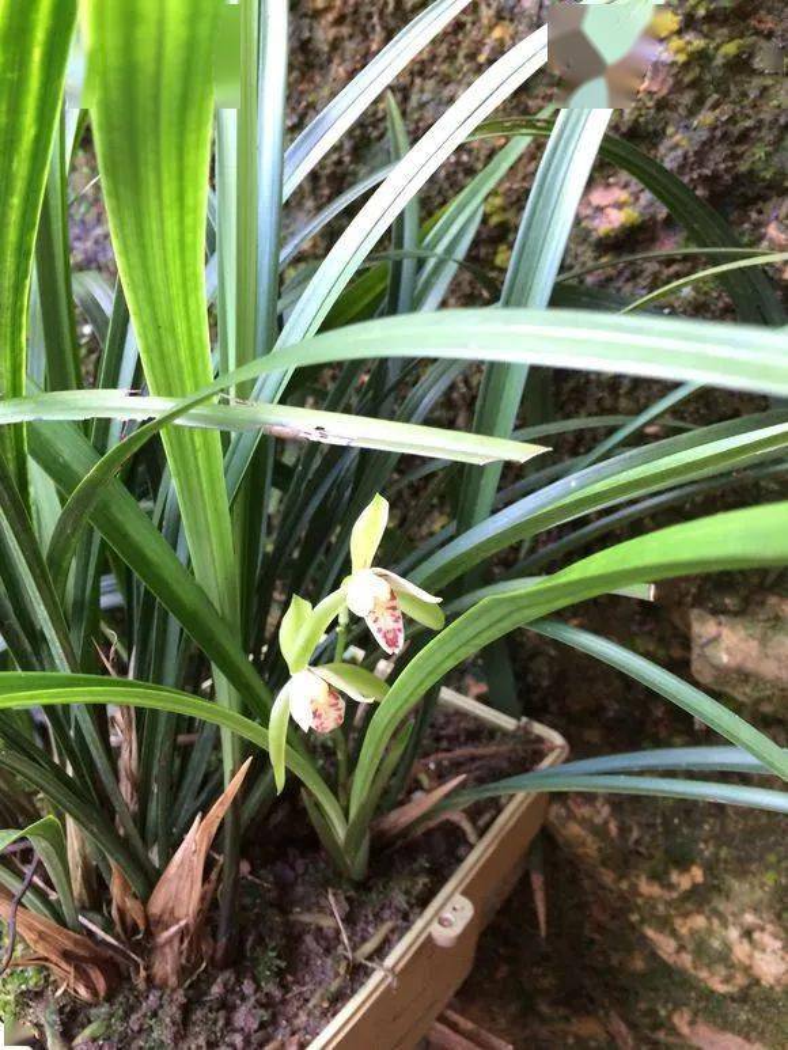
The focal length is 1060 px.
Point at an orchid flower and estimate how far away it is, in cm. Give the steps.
Location: (314, 682)
Opposite edges: (280, 789), (329, 595)
Span in pixels = sqrt((329 - 280)^2 + (789 - 595)^2) = 200 px
Real span ≈ 5.7 cm
Distance from the camera = focal length * real span / span in pixels = 1060 * 5.7 / 200 = 30.2 cm
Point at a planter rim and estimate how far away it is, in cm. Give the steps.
Location: (458, 874)
Opposite edges: (328, 1047), (531, 719)
Span in pixels = sqrt((531 - 328)^2 + (1047 - 719)^2) = 386 px
Real span ≈ 15.2 cm
Distance from the camera = focal length * real span / span in pixels = 1060 * 15.2 / 386 = 41.7 cm
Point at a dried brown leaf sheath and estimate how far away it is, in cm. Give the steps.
Location: (185, 895)
Opposite edges: (158, 982), (247, 759)
Span in pixels = sqrt((247 - 158)^2 + (982 - 759)^2) = 240 px
Real span ≈ 8.3 cm
Distance from the camera = focal length * real span / span in pixels = 1060 * 8.3 / 240 = 36.7 cm
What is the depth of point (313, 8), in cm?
51.3
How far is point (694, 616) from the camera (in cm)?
48.5
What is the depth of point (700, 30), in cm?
42.7
